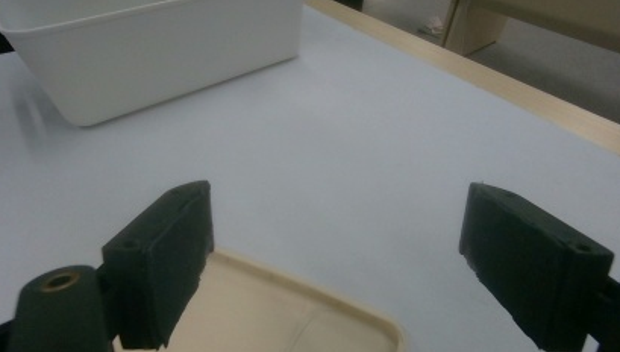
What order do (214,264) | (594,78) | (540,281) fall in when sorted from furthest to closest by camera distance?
(594,78), (214,264), (540,281)

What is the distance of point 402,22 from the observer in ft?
7.37

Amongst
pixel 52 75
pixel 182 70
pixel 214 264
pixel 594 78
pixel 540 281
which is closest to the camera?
pixel 540 281

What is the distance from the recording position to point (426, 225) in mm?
238

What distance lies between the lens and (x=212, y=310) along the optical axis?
19.2 cm

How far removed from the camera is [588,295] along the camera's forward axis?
0.210 feet

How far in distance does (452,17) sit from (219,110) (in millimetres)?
1774

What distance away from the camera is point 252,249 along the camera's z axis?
0.22 meters

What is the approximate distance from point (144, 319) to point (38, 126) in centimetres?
33.6

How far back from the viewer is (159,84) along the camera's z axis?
31.6 cm

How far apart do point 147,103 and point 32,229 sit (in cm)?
14.7

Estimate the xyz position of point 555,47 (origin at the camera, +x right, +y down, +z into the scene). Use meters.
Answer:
(1.536, -0.802, 2.058)

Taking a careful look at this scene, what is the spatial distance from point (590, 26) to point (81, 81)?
172.1 cm

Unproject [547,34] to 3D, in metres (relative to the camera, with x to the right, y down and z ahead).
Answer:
(1.587, -0.946, 2.194)

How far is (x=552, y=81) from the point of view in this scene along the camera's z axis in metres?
1.78

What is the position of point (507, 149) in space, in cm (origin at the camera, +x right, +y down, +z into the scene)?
(17.6, -2.4, 29.5)

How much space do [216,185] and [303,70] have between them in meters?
0.19

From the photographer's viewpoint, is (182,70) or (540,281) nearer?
(540,281)

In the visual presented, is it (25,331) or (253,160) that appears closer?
(25,331)

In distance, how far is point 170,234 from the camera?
7.0 centimetres

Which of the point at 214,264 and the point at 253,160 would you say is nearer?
the point at 214,264

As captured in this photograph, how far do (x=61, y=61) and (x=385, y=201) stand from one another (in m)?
0.28

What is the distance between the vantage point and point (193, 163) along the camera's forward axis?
27.8 cm
